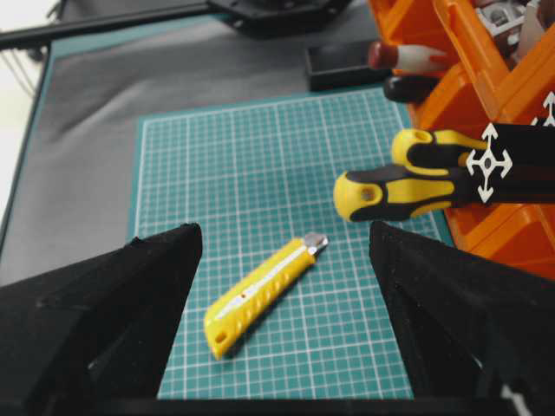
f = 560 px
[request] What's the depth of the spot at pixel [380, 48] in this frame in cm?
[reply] 38.7 centimetres.
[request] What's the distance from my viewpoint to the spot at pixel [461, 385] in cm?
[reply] 11.9 centimetres.
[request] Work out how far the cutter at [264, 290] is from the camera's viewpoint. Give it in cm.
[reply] 46.0 centimetres.
